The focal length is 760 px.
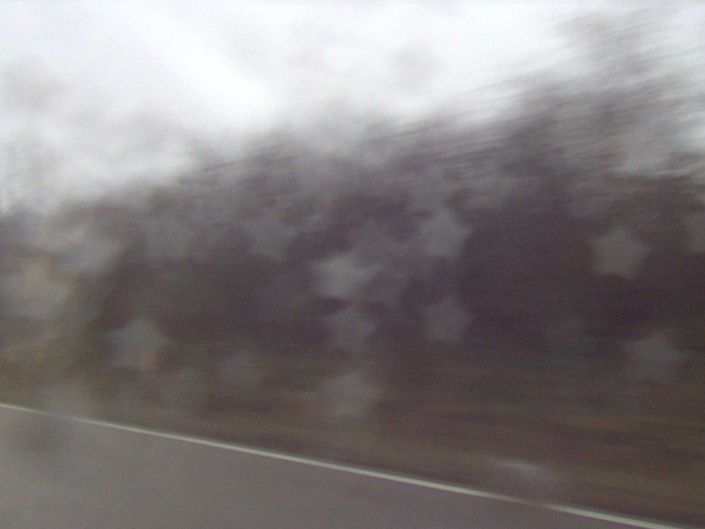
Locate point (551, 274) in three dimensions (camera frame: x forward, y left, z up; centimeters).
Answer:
(1061, -283, -13)

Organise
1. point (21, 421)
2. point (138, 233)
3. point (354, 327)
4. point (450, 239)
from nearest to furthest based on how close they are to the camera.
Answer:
1. point (21, 421)
2. point (450, 239)
3. point (354, 327)
4. point (138, 233)

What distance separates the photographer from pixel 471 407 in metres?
10.0

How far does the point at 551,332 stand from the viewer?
10.2 metres

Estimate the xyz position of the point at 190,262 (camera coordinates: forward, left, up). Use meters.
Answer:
(17.34, 3.64, 0.04)

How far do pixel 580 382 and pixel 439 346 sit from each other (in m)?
2.76

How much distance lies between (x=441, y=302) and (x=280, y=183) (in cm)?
550

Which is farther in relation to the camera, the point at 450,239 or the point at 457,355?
the point at 450,239

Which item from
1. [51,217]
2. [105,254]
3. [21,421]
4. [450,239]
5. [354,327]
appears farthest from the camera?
[51,217]

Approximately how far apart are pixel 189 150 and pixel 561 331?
11535mm

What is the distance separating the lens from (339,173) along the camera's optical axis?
1490 cm

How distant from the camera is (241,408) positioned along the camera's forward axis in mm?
12489

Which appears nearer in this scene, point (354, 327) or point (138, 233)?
point (354, 327)

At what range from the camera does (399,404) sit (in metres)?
11.0

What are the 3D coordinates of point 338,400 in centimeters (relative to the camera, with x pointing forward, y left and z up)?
(1179, 21, -207)

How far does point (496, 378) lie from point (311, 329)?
15.7ft

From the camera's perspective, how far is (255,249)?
17248 mm

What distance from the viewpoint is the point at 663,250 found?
29.8 feet

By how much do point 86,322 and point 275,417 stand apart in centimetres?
1131

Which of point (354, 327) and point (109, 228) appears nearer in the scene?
point (354, 327)

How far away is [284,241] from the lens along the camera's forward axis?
1515 centimetres

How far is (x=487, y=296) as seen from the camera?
38.4ft

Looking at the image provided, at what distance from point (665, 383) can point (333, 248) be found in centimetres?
866
